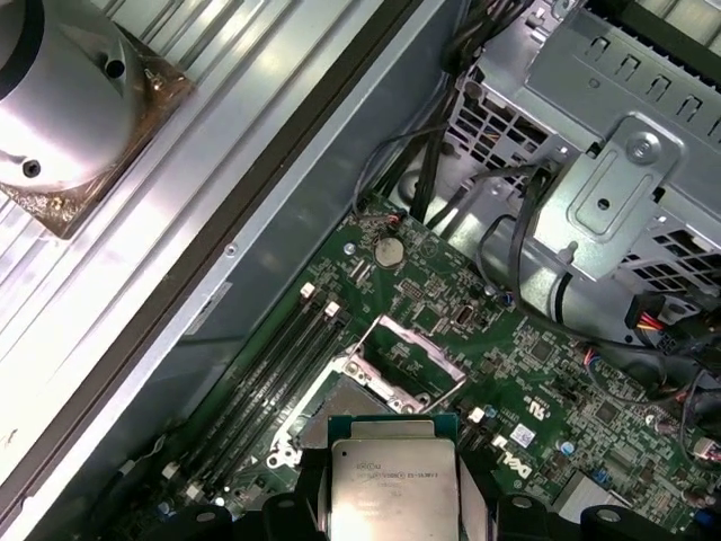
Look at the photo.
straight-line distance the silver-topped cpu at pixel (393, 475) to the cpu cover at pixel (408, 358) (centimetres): 16
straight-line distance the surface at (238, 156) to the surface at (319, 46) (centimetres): 11
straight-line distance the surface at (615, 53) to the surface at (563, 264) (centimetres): 12
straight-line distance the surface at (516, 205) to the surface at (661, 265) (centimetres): 10
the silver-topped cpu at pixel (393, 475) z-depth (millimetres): 144
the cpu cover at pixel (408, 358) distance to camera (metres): 0.30
